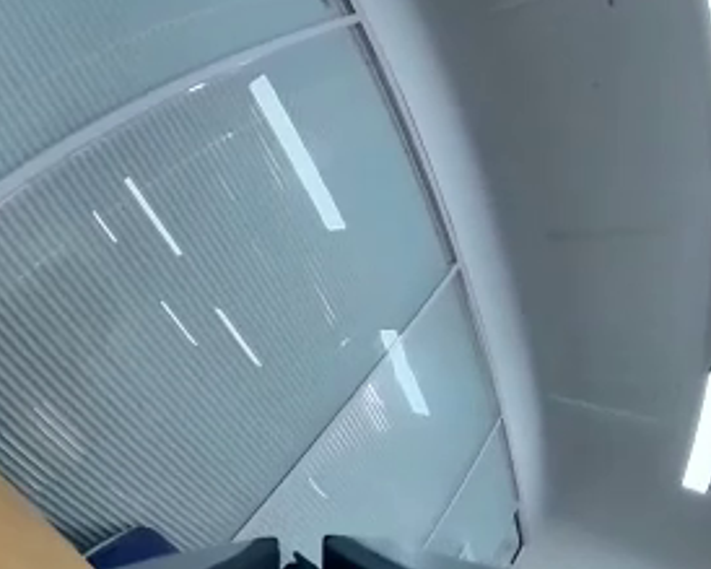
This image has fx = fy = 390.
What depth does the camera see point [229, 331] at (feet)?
3.3 feet
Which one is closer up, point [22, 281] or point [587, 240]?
Point [22, 281]
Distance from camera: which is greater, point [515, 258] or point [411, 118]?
Point [515, 258]
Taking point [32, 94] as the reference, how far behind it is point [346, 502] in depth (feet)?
2.2 feet
